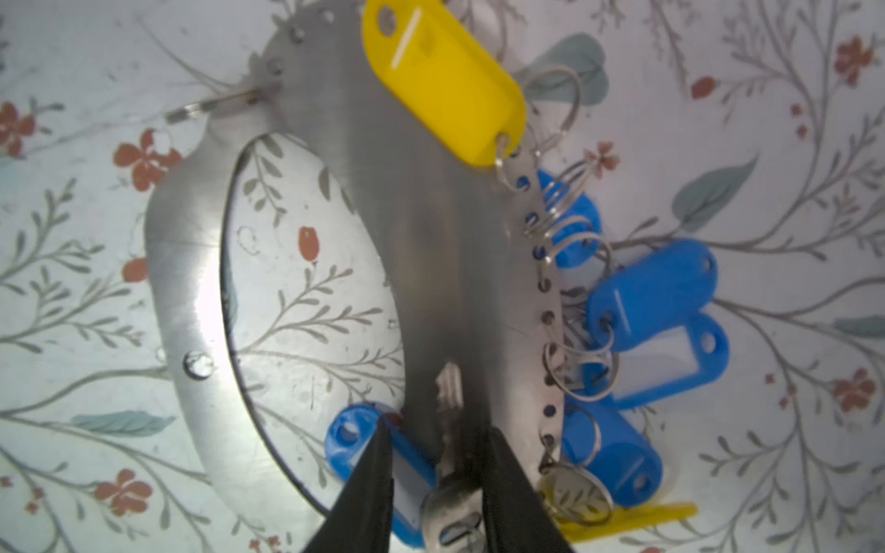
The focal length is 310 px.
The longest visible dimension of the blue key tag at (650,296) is forty-six millimetres.
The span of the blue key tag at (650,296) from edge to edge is twenty-one millimetres.
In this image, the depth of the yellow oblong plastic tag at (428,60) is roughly seventy-eight millimetres.
